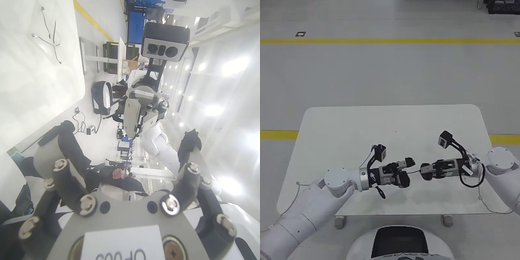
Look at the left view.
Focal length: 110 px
What depth would a depth sensor at the camera report for the point at 77,134?
A. 404 cm
B. 84 cm
C. 184 cm
C
So how far is the point at 13,195 from the table @ 17,81?
A. 62 cm
B. 132 cm
C. 90 cm
D. 191 cm
A
Find which of the point at 228,190 and the table @ 17,81 lies farther from the camera.
A. the point at 228,190
B. the table @ 17,81
A
Find the distance between the point at 13,195 and the camera.
A. 54 cm
B. 103 cm
A
Give me the depth of the point at 173,125.
A. 587 cm
B. 284 cm
C. 1213 cm
A
Not the pixel distance, the real one: how far is the point at 228,190 from the point at 77,134?
A. 466 cm
B. 925 cm
A
distance camera the point at 201,52
A. 810 cm
B. 456 cm
C. 1441 cm
B
